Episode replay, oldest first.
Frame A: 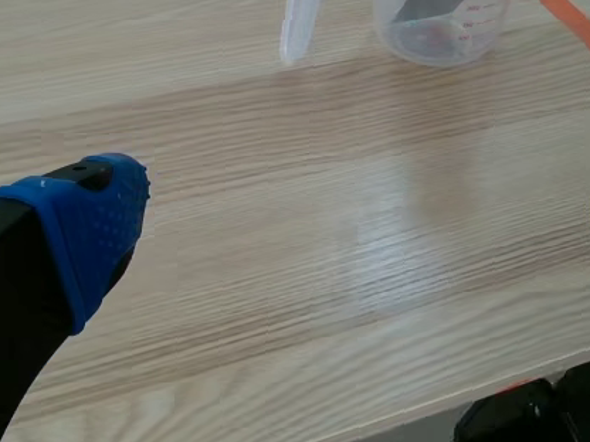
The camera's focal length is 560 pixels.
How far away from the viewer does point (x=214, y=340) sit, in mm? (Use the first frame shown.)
About 227 millimeters
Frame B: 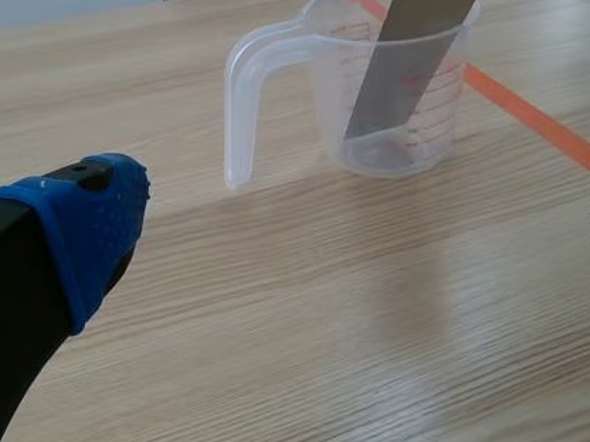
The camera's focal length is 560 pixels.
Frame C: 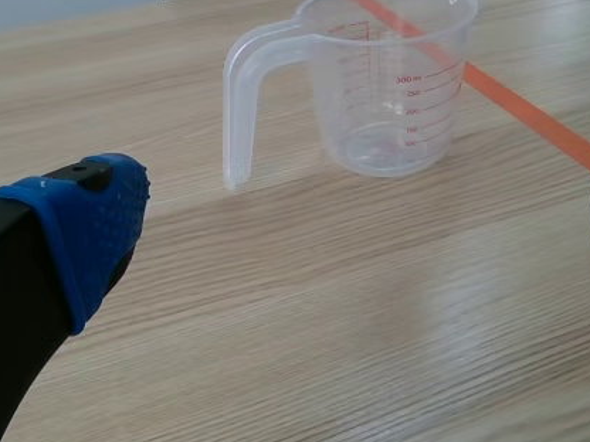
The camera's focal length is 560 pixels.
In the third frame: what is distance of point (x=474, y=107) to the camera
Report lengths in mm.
About 368 millimeters
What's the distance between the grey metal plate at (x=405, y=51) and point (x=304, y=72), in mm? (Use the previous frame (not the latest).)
About 196 millimeters
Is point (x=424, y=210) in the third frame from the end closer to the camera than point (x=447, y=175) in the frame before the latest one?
Yes
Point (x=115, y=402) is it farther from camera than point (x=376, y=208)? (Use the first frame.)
No
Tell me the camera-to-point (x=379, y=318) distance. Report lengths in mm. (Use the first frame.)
About 231 millimeters
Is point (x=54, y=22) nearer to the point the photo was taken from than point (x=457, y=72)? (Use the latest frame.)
No
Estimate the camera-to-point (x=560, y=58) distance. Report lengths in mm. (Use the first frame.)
About 331 millimeters
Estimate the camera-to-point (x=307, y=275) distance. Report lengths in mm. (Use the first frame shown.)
About 244 millimeters
